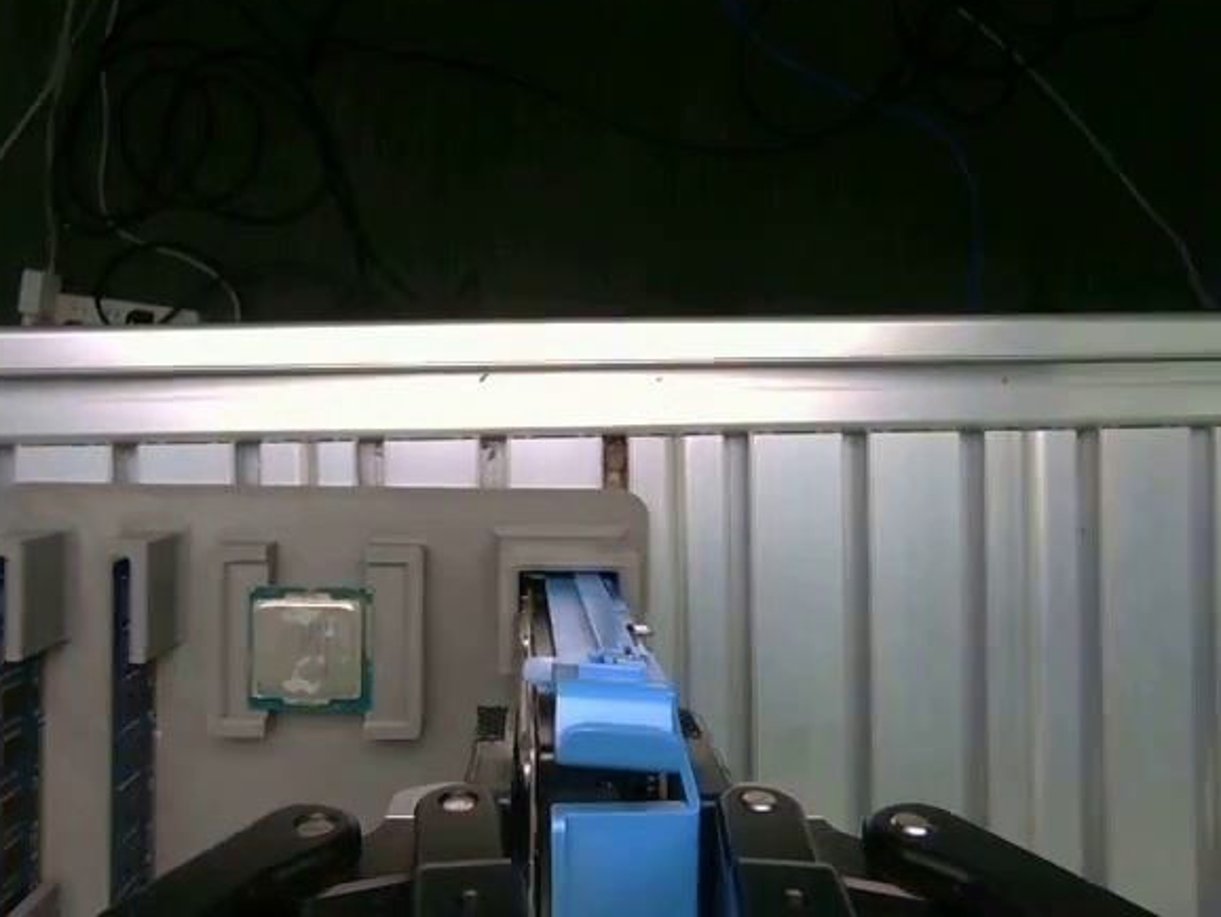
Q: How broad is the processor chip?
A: approximately 0.036 m
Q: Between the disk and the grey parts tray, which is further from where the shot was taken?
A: the grey parts tray
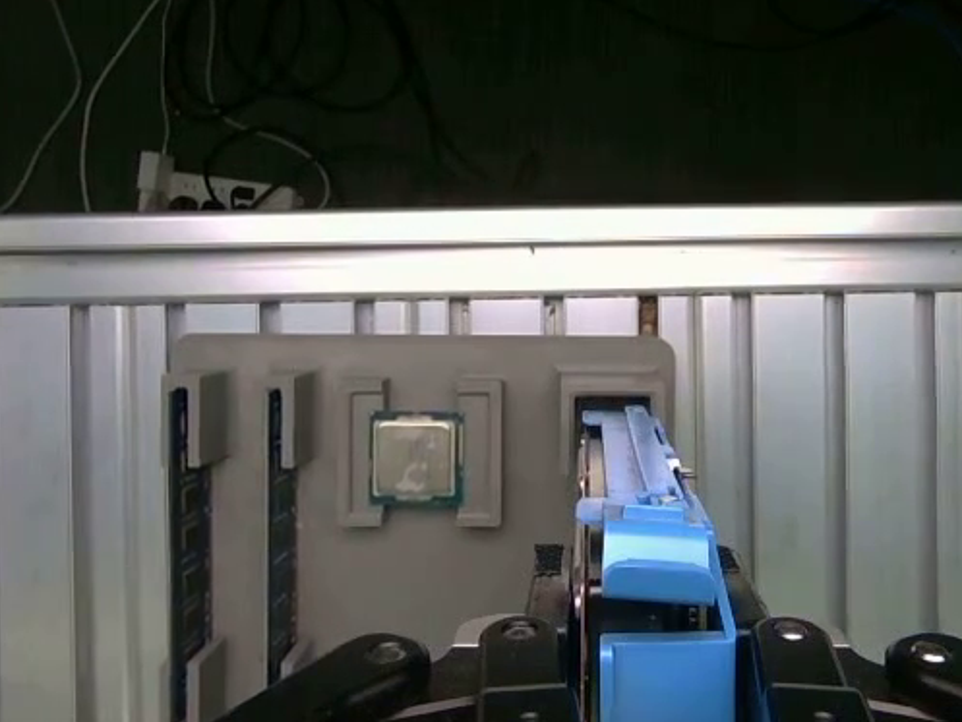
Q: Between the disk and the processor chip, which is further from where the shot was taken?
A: the processor chip
